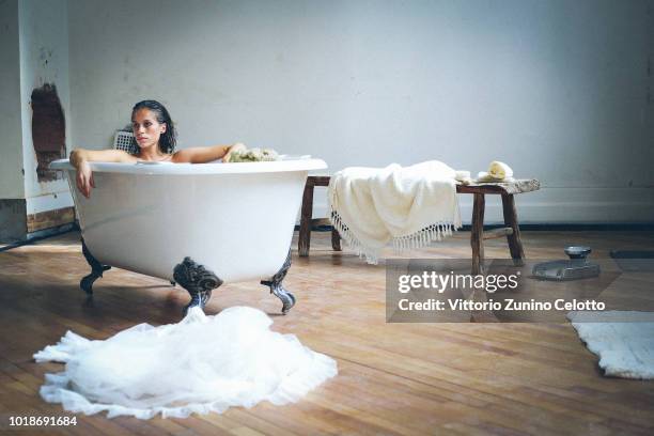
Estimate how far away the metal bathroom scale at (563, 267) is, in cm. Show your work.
Edges: (531, 274), (599, 265)
True span ~ 29.7 cm
Span in pixels = sqrt((599 - 531)**2 + (274 - 265)**2) = 69 px
Focal length ~ 770 px
Depth = focal length * true span / span in pixels = 770 * 29.7 / 69 = 331.4 cm
